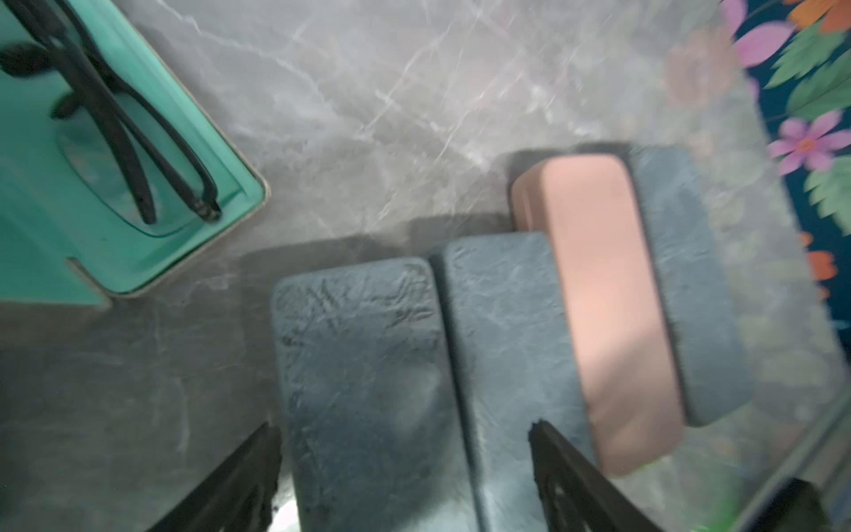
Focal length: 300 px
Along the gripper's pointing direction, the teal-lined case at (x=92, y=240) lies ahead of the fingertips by 4.1 centimetres.
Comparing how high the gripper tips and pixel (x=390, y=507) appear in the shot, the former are higher.
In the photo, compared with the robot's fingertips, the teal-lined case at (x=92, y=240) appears higher.
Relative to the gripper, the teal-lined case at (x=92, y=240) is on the left.
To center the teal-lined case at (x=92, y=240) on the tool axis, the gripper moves 11.9 centimetres left and 4.7 centimetres up.
